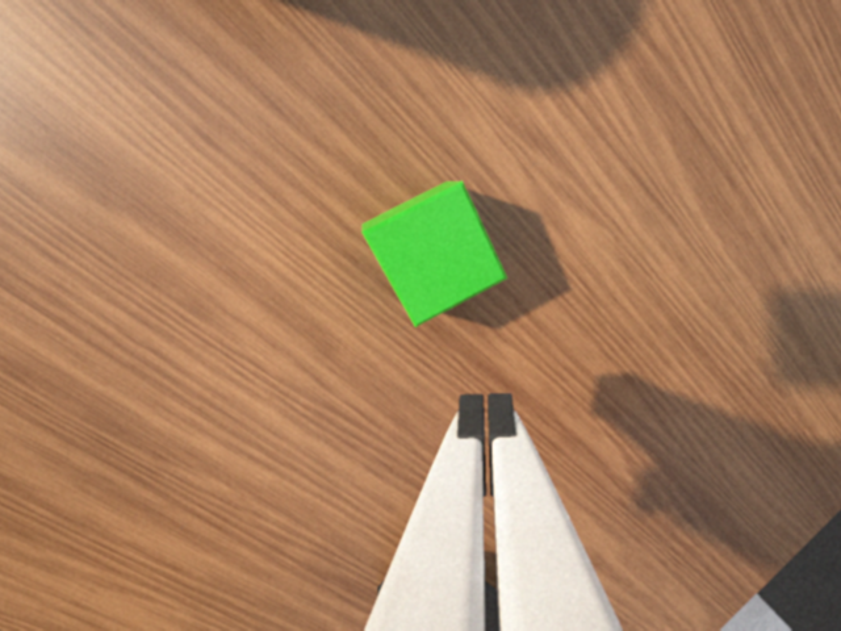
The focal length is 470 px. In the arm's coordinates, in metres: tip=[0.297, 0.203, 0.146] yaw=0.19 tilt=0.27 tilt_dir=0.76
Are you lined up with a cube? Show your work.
Cube: pixel (434, 251)
Where the gripper would land: (448, 347)
Offset right in the picture ~ -0.008 m
Offset up in the picture ~ 0.043 m
Picture right, in the arm's axes = (cos(yaw), sin(yaw)) = (cos(0.19), sin(0.19)) = (0.982, 0.189)
Picture up, in the arm's axes = (-sin(yaw), cos(yaw)) = (-0.189, 0.982)
Move = offset right * picture right + offset up * picture up = -0.008 * (0.982, 0.189) + 0.043 * (-0.189, 0.982) = (-0.016, 0.041) m
Target = tip + move = (0.297, 0.203) + (-0.016, 0.041) = (0.281, 0.244) m
Length of the move = sqrt((-0.016)**2 + 0.041**2) = 0.044 m
Lined up (within 0.02 m)? 0.044 >= 0.02, so no
